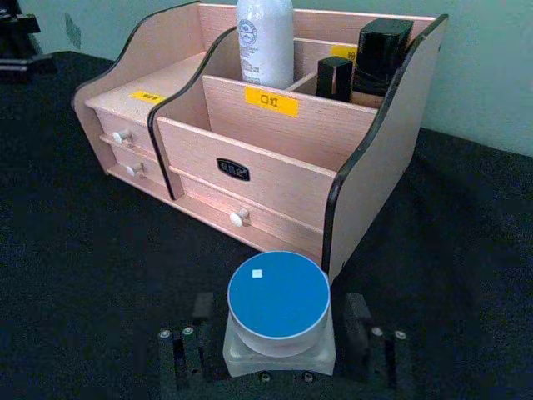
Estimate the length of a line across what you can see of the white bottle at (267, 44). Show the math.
Actual size ≈ 4.2 cm
Opposite edges: (240, 44), (293, 44)
Apparent size = 293 - 240 = 53 px
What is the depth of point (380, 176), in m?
0.245
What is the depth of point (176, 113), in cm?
27.9
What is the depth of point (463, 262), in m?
0.243
